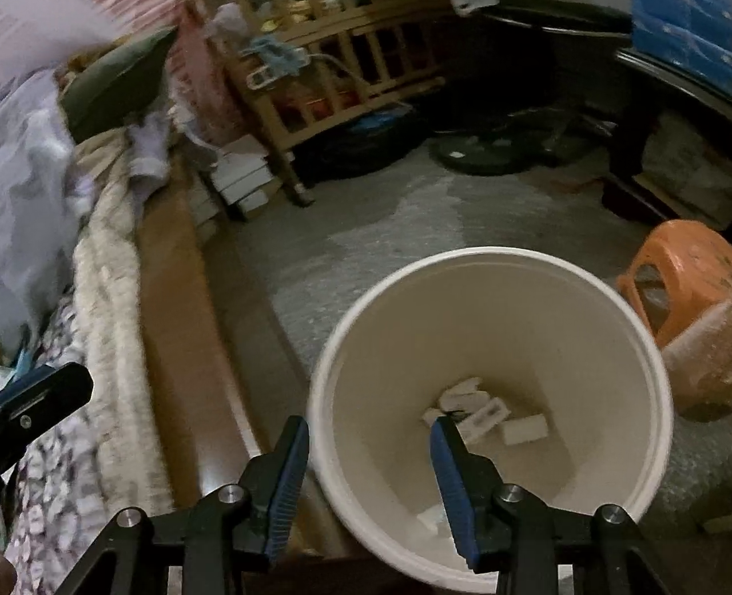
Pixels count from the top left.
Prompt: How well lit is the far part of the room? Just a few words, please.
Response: Dim, with dark shadows

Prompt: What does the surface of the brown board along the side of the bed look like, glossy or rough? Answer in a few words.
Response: Smooth and somewhat glossy

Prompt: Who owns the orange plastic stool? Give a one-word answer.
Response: Unknown

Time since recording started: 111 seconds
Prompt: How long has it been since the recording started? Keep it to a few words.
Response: 111 seconds

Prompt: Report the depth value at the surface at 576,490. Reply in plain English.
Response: Depth: 26.4 centimetres.

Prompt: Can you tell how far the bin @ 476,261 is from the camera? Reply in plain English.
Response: Roughly 29.8 centimetres.

